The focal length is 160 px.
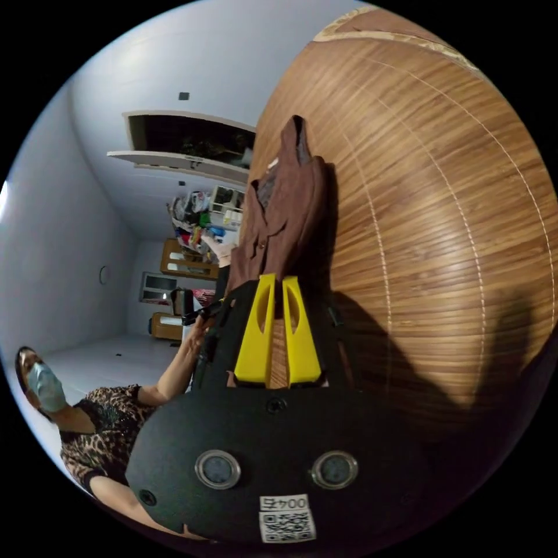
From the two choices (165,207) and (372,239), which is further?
(165,207)

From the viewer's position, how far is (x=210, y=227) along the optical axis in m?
2.881

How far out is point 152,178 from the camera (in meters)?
2.149

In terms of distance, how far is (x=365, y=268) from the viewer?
14.8cm

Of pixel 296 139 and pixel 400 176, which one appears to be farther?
pixel 296 139

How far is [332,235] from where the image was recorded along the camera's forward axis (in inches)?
7.71

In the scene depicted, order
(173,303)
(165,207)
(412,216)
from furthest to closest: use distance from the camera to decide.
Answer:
1. (173,303)
2. (165,207)
3. (412,216)

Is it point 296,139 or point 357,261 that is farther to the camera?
point 296,139

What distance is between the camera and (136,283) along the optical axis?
4.568 m

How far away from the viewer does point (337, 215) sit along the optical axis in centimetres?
18.7

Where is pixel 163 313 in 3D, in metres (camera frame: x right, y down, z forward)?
(-3.954, 1.013, 4.572)

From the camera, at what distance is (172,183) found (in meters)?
2.379

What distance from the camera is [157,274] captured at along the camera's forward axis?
4888mm

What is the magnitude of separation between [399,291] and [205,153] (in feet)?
13.296

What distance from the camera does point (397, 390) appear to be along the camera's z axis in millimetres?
98

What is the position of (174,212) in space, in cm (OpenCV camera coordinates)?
(-218.3, -145.0, 273.0)

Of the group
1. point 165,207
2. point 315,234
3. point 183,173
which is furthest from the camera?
point 165,207

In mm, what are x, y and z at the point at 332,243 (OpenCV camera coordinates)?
(64, -50, 193)

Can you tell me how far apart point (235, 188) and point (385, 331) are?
325.1 centimetres

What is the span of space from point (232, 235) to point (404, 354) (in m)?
3.220

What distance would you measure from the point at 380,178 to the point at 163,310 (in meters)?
6.449

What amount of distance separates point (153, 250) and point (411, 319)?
273.20 inches

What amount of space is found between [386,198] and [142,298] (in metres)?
6.859
